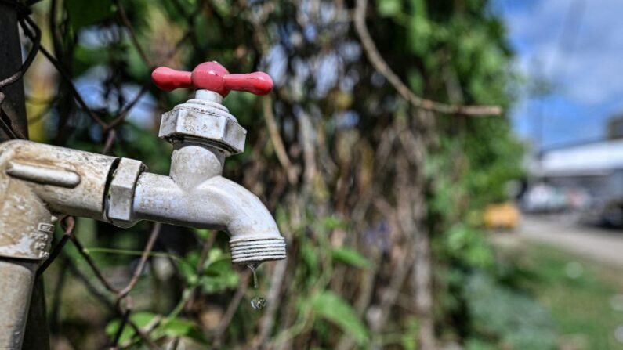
Measured from the camera, the pipe fitting at x=123, y=192 is 13.0 inches away.
In the depth comparison of the red valve handle at x=212, y=79 and the green leaf at x=340, y=315, the closer one is the red valve handle.
Comparing the faucet spout and pixel x=329, y=11, the smaller distance from the camera belongs to the faucet spout.
The distance from the green leaf at x=340, y=315 to pixel x=355, y=116 is 13.5 inches.
The z-distance from the camera to the hexagonal nut at x=204, y=128 is 13.4 inches.
Along the optical axis, pixel x=355, y=116 lies beyond pixel x=111, y=175 by 25.6 inches.
From the red valve handle at x=212, y=79 to the faucet spout at x=213, y=213 it is 2.4 inches.
From where the picture was taken, pixel x=356, y=189 is about 36.9 inches away.
